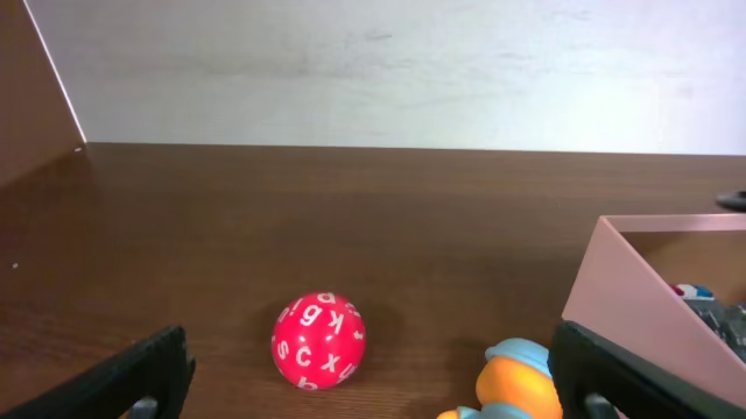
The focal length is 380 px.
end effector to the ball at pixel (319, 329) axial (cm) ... 11.1
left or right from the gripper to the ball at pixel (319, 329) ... left
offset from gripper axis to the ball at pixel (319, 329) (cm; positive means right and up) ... -3.4, -10.1
